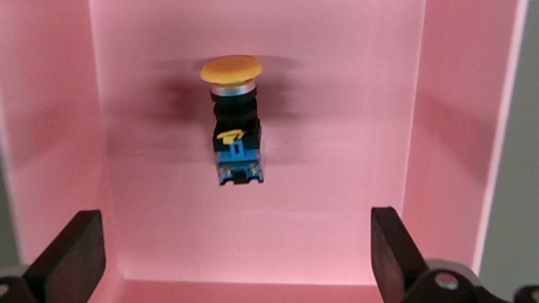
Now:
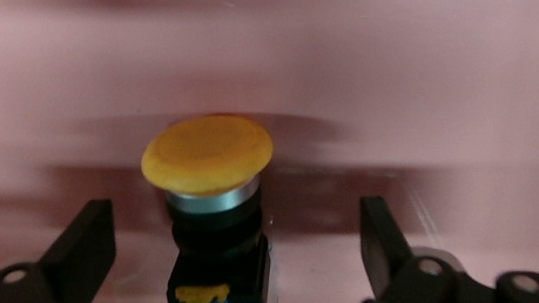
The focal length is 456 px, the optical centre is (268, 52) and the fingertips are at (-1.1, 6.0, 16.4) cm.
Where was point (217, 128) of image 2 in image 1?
[234, 61]
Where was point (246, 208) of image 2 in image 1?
[250, 95]
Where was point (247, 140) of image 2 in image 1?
[250, 63]
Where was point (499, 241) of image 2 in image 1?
[379, 118]
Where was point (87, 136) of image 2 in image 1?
[165, 70]
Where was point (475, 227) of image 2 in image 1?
[365, 112]
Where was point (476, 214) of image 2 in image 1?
[365, 104]
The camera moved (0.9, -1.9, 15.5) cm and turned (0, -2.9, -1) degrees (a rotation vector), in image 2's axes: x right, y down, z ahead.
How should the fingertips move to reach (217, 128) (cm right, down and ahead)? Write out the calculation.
Match in image 1: (234, 61)
Lens distortion: small
Corrected for the turn = (234, 61) rotated by (0, 2.9, 1) degrees = (257, 61)
Shift in y = 61 - 128 = -67 px
Pixels from centre = 61 - 52 = 9 px
Depth = (focal length * move down - pixels from centre * move ahead) / shift = (456 * (-1.9) - 9 * 15.5) / (-67) = (-866.4 - 139.5) / (-67) = -1005.9 / (-67) = 15.0 cm
Right of the camera = (x - centre x) * depth / focal length = (217 - 268) * 15.0 / 456 = -1.7 cm
Down from the camera = (y - centre y) * depth / focal length = (128 - 52) * 15.0 / 456 = 2.5 cm
From the fingertips = (right, down, depth) - fingertips = (-1.7, 2.5, 15.0) - (-1.1, 6.0, 16.4) = (-0.6, -3.5, -1.4) cm
Would closing now pinch that exact spot? no
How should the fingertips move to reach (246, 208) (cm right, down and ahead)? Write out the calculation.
Match in image 1: (250, 95)
Lens distortion: small
Corrected for the turn = (250, 95) rotated by (0, 2.9, 1) degrees = (272, 95)
Shift in y = 95 - 208 = -113 px
Pixels from centre = 95 - 52 = 43 px
Depth = (focal length * move down - pixels from centre * move ahead) / shift = (456 * (-1.9) - 43 * 15.5) / (-113) = (-866.4 - 666.5) / (-113) = -1532.9 / (-113) = 13.6 cm
Right of the camera = (x - centre x) * depth / focal length = (246 - 268) * 13.6 / 456 = -0.7 cm
Down from the camera = (y - centre y) * depth / focal length = (208 - 52) * 13.6 / 456 = 4.7 cm
From the fingertips = (right, down, depth) - fingertips = (-0.7, 4.7, 13.6) - (-1.1, 6.0, 16.4) = (0.4, -1.3, -2.8) cm
Would closing now pinch that exact spot? maybe
